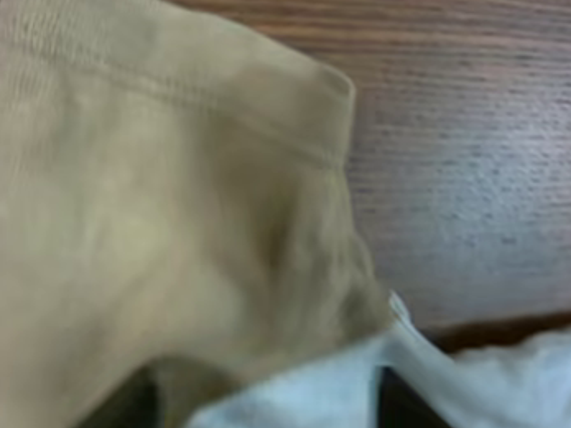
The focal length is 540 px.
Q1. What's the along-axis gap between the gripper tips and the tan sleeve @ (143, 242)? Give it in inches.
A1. It's 0.7 in.

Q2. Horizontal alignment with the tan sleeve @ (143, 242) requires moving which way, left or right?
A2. Left, as far as I can tell.

